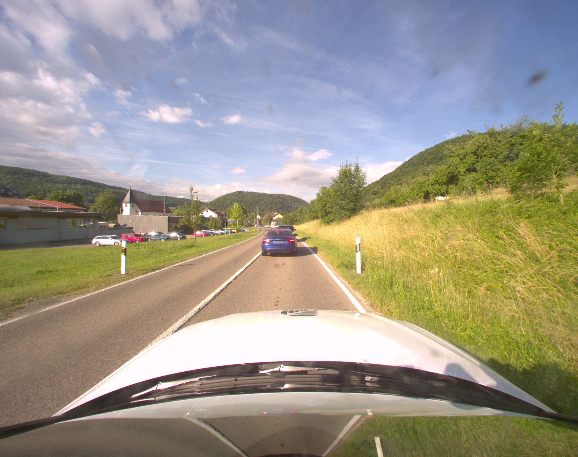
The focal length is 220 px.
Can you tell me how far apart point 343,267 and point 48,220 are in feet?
164

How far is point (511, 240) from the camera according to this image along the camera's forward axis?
546 cm

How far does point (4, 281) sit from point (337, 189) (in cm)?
2552

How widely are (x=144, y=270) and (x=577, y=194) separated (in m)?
13.6

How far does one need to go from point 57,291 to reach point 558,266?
10.6 meters

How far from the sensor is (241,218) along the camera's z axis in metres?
59.7

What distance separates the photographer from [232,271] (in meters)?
7.74

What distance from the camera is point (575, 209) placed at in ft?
18.1

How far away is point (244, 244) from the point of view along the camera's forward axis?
19.4 metres

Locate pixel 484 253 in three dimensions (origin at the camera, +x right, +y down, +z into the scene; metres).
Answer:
(4.56, 0.58, 5.07)

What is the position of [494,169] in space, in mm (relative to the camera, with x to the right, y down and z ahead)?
(18954, -5331, 19877)

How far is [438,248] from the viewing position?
21.5ft

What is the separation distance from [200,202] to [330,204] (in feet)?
58.3

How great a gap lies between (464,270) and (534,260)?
3.64 ft

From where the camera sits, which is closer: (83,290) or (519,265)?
(519,265)

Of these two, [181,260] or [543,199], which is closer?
[543,199]

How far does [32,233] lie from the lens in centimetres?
3510

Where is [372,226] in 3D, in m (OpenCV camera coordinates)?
(5.11, -0.11, 13.45)

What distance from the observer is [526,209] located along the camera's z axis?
705 centimetres

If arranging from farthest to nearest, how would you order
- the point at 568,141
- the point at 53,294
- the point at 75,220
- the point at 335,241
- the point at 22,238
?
the point at 75,220 → the point at 22,238 → the point at 335,241 → the point at 568,141 → the point at 53,294

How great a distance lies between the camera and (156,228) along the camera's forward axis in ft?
204

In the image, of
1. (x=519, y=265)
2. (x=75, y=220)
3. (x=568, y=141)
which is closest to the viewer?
(x=519, y=265)

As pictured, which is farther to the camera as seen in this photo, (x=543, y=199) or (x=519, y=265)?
(x=543, y=199)
